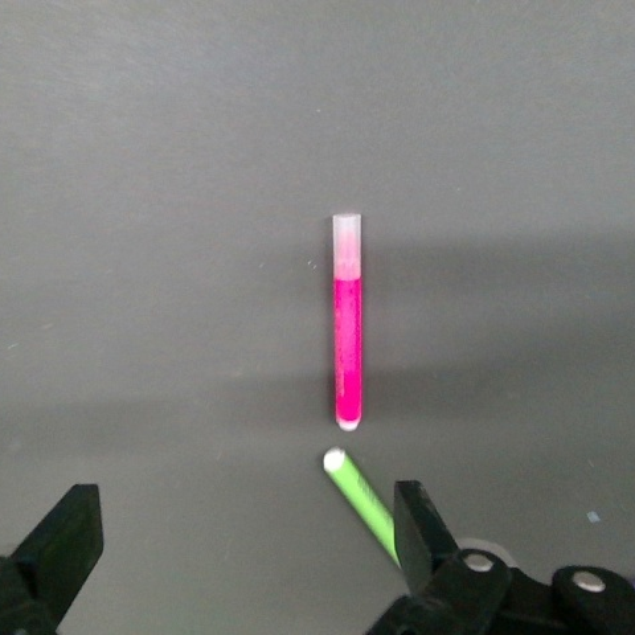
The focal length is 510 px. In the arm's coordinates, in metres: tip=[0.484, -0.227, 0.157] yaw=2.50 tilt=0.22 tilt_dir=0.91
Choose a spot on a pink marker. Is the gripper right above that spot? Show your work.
Pink marker: at (347, 224)
Spot straight below the gripper: (265, 344)
Offset right in the image ≈ 0.049 m
Offset up in the image ≈ 0.074 m
Image right, in the arm's axes = (cos(yaw), sin(yaw)) = (cos(2.50), sin(2.50)) = (-0.801, 0.598)
Image up, in the arm's axes = (-sin(yaw), cos(yaw)) = (-0.598, -0.801)
Move = offset right · image right + offset up · image up = 0.049 · (-0.801, 0.598) + 0.074 · (-0.598, -0.801) = (-0.084, -0.030) m
New position = tip + move = (0.484, -0.227) + (-0.084, -0.030) = (0.400, -0.257) m
Distance to move = √((-0.084)² + (-0.030)²) = 0.089 m
Lined up (within 0.02 m)? 0.089 ≥ 0.02, so no
